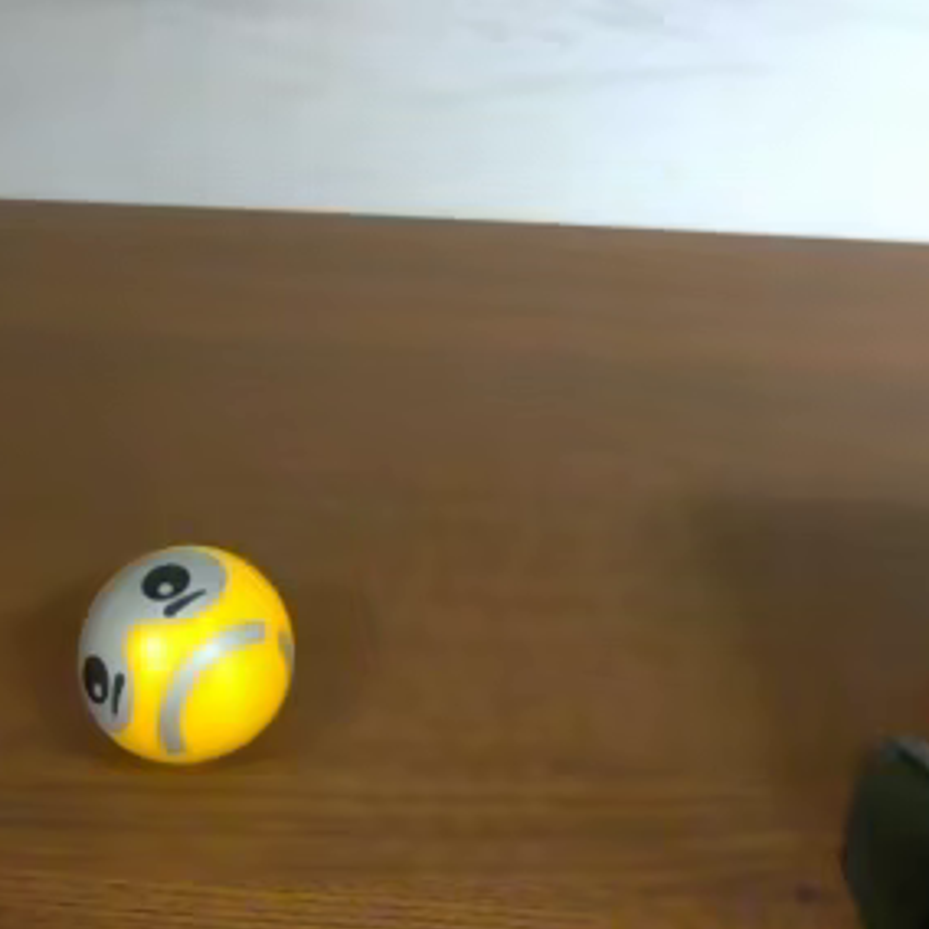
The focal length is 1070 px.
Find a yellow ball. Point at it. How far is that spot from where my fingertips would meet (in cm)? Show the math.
Where the fingertips would meet: at (344, 800), depth ≈ 9.5 cm
Yellow ball: at (188, 632), depth ≈ 26.8 cm
Ahead = object depth - fingertip depth = 26.8 - 9.5 = 17.3 cm
Right of the fingertips ≈ -4.1 cm
Down from the fingertips ≈ 1.9 cm
Straight-line distance = sqrt(ahead^2 + right^2 + down^2) = sqrt(17.3^2 + (-4.1)^2 + 1.9^2) = 17.9 cm
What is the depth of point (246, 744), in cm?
30.5
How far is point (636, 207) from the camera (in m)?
0.612
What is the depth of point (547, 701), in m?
0.321
